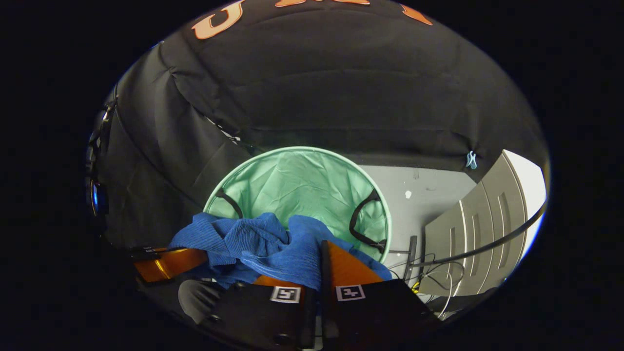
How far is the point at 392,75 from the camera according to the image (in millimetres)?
458

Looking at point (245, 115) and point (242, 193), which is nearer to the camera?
point (242, 193)

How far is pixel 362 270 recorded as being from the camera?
0.088 meters

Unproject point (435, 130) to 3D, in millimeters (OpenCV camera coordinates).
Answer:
(693, -315, 649)

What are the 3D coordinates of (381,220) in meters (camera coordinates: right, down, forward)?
(0.131, 0.090, 0.273)

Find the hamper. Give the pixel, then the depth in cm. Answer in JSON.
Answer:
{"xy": [297, 185], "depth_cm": 48.0}

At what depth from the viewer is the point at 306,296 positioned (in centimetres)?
6.3

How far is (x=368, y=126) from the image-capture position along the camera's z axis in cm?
74.5

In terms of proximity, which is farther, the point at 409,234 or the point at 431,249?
the point at 409,234

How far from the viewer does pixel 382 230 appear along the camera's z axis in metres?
0.256

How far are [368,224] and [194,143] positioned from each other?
982 mm

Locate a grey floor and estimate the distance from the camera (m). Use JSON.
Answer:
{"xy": [423, 195], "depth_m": 0.810}

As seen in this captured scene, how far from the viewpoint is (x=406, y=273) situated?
0.544 m

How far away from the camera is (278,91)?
610 mm

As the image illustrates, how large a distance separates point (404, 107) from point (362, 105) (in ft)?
0.718

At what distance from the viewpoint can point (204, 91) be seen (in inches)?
22.02

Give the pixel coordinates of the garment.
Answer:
(263, 243)

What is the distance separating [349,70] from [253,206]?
68.5 cm

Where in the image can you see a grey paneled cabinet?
(482,224)

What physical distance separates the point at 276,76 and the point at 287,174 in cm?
50.9

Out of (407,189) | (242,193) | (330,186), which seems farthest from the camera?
(407,189)
